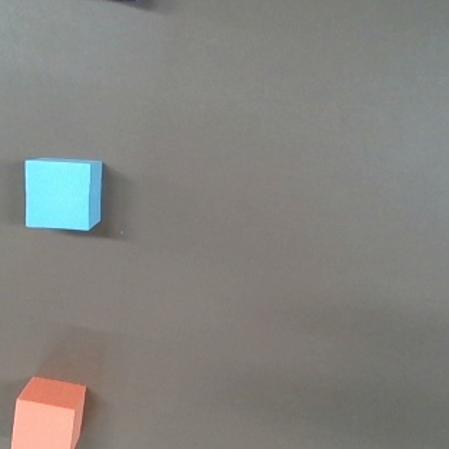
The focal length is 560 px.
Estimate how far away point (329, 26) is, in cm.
50.5
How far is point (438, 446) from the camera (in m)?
0.605
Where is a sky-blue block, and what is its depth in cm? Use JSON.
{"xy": [62, 187], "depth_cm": 49.0}
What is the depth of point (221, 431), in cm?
61.3
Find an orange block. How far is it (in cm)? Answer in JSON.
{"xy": [49, 403], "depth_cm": 55.8}
